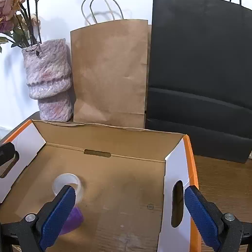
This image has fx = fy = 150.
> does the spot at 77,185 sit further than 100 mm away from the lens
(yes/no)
Yes
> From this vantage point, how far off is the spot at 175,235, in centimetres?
Somewhere near 12.2 cm.
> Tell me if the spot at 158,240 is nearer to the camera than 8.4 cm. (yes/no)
No
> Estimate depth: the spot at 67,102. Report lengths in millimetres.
Somewhere near 398 mm.
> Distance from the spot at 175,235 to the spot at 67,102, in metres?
Roughly 0.398 m in a straight line.
